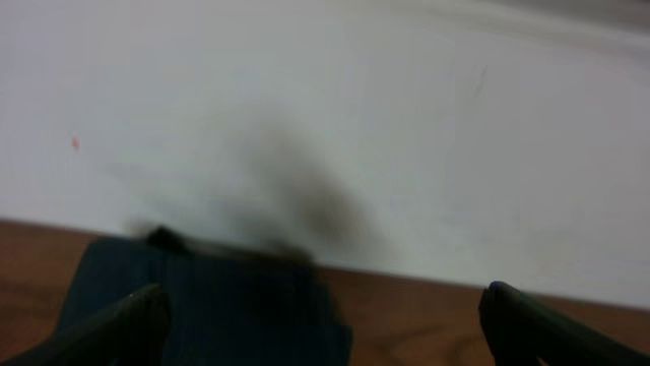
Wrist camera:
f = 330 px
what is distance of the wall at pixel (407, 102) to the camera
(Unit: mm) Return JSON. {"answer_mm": 286}
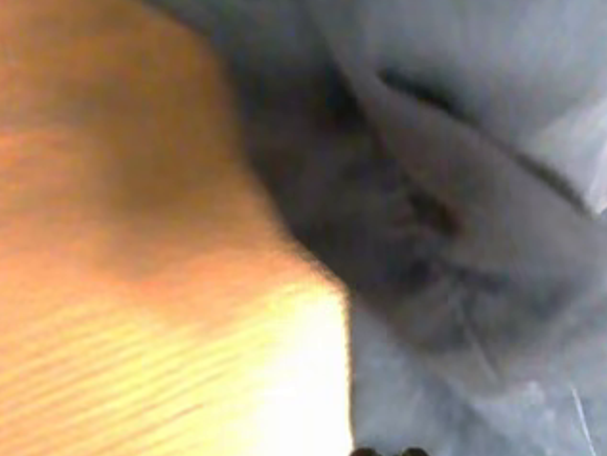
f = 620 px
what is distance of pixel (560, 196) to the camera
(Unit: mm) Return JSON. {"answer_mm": 167}
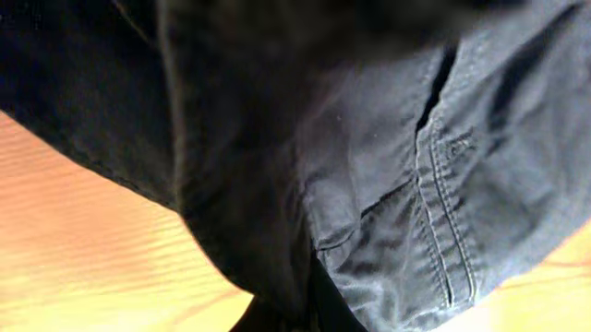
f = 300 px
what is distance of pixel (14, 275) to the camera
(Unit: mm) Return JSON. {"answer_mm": 182}
